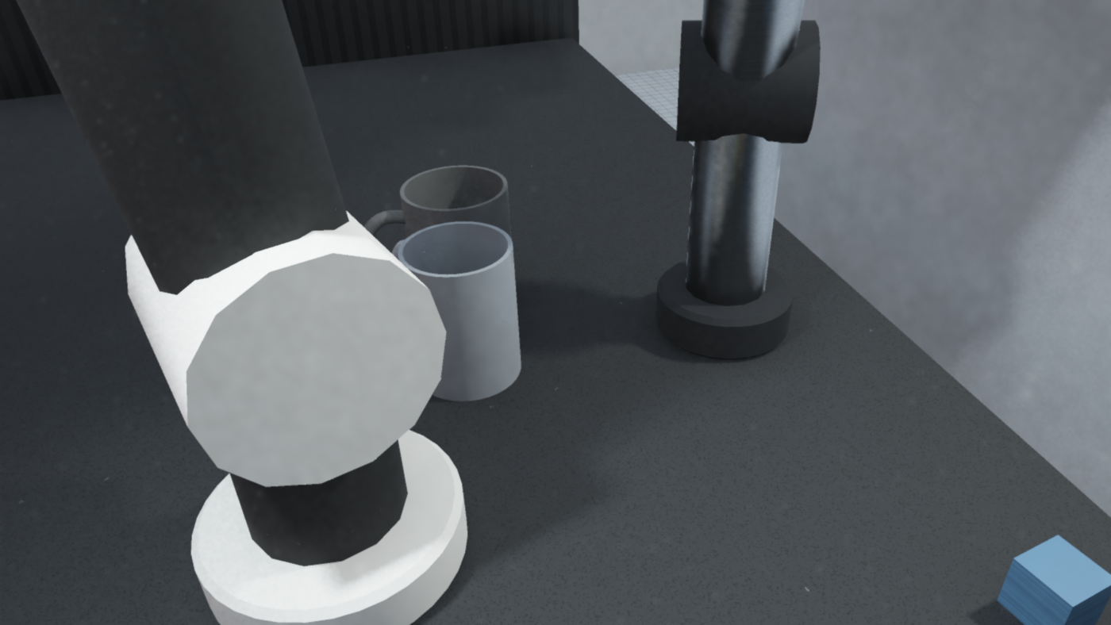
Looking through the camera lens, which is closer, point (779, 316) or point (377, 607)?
point (377, 607)

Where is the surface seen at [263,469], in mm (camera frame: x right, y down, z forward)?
(-119, 64, 338)

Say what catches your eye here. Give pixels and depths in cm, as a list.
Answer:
- mug (470,304): 52.5 cm

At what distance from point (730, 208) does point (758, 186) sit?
0.022 m

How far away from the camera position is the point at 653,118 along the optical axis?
100.3 centimetres

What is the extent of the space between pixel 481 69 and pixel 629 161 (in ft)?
1.286

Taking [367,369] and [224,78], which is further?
[367,369]

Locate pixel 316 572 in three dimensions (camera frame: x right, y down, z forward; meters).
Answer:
(-0.116, 0.126, 0.405)

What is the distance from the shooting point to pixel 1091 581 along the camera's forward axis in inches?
15.35

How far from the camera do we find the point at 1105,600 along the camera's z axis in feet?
1.300

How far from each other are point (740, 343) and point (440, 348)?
286 millimetres

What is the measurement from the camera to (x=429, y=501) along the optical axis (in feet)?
1.449

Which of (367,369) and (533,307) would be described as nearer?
(367,369)

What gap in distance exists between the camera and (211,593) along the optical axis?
40.1cm

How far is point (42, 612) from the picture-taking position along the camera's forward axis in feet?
1.419

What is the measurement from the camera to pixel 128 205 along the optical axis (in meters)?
0.305

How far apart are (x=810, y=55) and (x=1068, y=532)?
0.303 m

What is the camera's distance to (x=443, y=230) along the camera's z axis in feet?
1.878
